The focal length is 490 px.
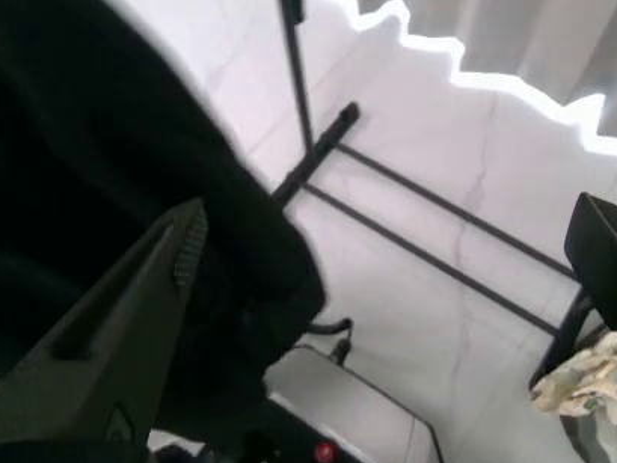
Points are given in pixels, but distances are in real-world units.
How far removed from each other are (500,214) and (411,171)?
245 millimetres

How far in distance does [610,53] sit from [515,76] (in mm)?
238

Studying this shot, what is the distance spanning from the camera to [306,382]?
2.609 ft

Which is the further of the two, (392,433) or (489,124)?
(489,124)

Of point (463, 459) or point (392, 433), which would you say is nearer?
point (392, 433)

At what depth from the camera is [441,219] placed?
1.163 metres

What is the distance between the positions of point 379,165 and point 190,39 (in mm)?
703

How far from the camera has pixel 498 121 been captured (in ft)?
4.059

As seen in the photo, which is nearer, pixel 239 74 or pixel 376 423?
pixel 376 423

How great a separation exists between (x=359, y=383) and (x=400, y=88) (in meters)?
0.841

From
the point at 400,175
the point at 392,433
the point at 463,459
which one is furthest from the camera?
the point at 400,175

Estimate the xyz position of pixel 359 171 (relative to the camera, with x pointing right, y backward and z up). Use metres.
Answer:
(0.132, -1.237, 0.156)

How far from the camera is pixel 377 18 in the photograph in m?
1.365

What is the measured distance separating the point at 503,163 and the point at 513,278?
11.87 inches

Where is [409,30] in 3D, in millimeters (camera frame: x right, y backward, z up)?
(277, -1302, 552)

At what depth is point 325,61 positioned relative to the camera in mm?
1372

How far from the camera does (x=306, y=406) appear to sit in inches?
30.68

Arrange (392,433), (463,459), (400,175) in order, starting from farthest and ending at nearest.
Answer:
(400,175)
(463,459)
(392,433)

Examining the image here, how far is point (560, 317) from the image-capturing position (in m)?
1.039

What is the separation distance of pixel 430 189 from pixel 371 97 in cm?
31.7

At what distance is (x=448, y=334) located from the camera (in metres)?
1.053

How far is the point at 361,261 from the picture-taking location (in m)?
1.140

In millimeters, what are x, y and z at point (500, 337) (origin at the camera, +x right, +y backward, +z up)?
(420, -1038, -231)
